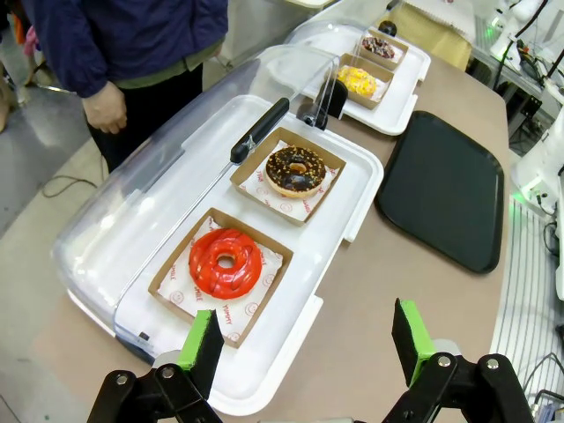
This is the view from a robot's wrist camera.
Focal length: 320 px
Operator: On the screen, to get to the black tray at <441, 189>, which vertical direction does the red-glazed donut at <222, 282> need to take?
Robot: Up
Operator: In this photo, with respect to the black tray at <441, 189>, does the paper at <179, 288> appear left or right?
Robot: Left
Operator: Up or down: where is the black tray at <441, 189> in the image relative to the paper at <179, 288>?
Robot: Up
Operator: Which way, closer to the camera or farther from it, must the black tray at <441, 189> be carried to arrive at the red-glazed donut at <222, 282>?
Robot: Closer
